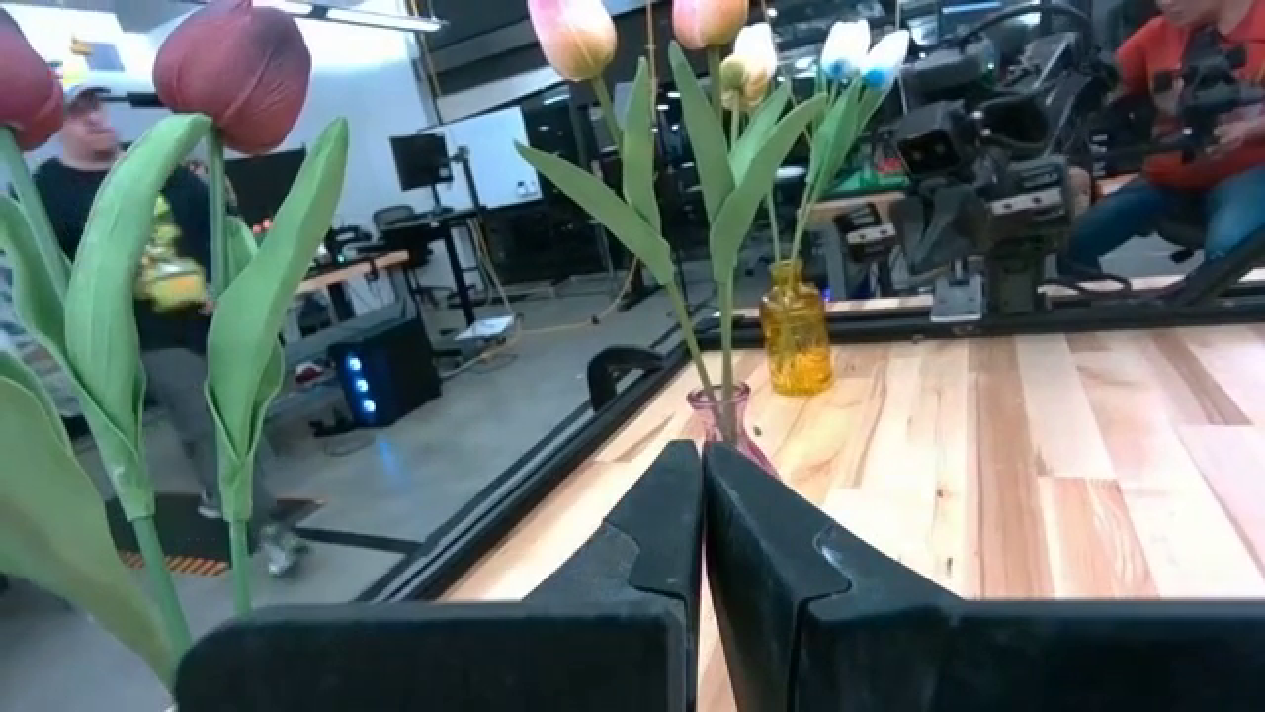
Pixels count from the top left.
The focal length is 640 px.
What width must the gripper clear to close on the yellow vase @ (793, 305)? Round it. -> 2 inches
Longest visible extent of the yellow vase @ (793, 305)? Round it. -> 5 inches
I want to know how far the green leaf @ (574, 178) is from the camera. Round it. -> 12 inches
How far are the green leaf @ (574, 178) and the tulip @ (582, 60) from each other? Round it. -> 2 inches
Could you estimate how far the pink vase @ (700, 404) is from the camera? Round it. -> 15 inches
